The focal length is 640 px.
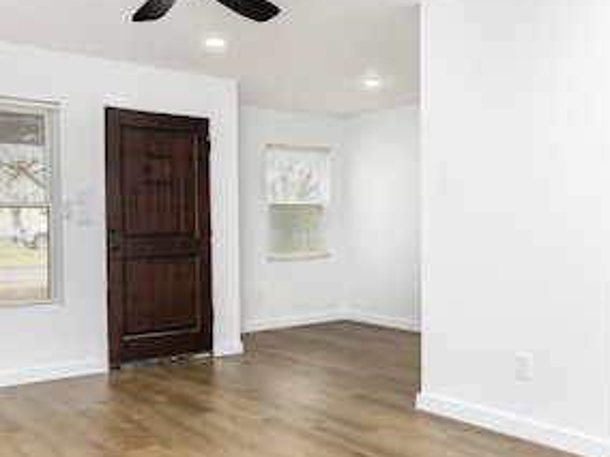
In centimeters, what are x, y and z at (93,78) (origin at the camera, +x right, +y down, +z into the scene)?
(-171, -122, 525)

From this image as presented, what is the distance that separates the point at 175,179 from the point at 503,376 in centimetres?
334

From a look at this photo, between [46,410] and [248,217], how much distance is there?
3.61 metres

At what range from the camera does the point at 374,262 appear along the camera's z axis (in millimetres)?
7768

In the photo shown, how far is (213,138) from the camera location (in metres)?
5.91

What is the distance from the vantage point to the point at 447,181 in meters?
3.86

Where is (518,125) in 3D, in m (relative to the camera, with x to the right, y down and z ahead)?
(1.17, -0.56, 3.45)

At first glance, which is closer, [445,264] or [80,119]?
[445,264]

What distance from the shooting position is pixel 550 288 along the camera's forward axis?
329 centimetres

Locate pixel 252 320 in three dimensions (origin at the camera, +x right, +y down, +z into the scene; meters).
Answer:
(-0.59, 1.07, 7.34)

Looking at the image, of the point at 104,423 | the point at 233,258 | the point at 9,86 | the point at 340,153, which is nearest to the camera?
the point at 104,423

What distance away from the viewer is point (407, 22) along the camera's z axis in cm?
439

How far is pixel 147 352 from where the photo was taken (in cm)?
543

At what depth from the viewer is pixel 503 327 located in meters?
3.52

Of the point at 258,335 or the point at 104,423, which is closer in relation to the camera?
the point at 104,423

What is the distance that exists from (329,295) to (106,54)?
411 centimetres

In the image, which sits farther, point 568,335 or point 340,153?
point 340,153

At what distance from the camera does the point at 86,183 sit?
17.0 feet

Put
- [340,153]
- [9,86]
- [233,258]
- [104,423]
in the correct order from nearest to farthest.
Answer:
1. [104,423]
2. [9,86]
3. [233,258]
4. [340,153]

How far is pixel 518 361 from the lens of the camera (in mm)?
3446

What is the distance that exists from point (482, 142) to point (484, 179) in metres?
0.21

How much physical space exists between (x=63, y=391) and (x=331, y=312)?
402 centimetres

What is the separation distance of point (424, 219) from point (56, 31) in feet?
9.49
